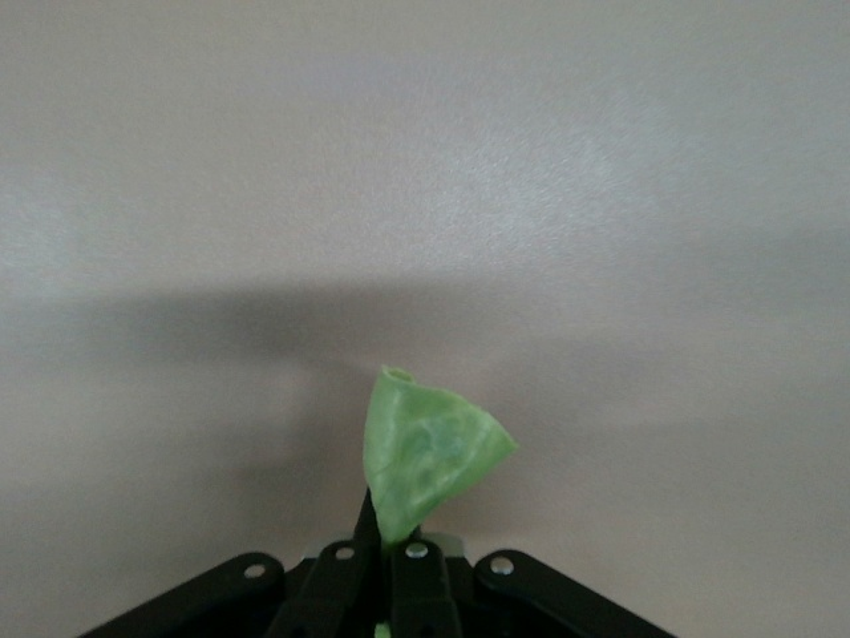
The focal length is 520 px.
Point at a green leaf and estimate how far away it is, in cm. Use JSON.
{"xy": [432, 444], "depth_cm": 13.1}
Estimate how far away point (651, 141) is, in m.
0.181
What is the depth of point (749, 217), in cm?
18.5
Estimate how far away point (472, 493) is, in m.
0.195
